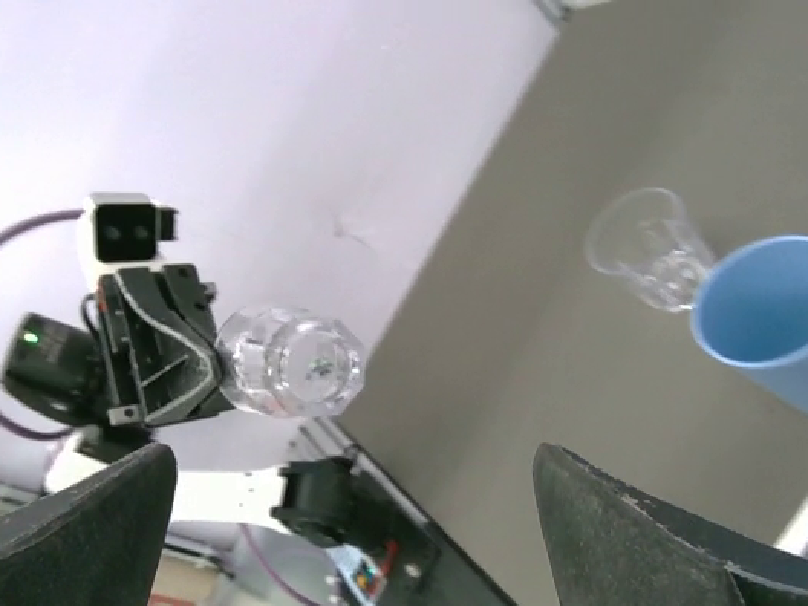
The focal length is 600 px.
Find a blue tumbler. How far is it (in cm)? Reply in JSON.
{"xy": [775, 314], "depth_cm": 40.3}
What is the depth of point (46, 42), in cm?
68.7
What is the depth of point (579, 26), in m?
0.850
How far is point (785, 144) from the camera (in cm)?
52.6
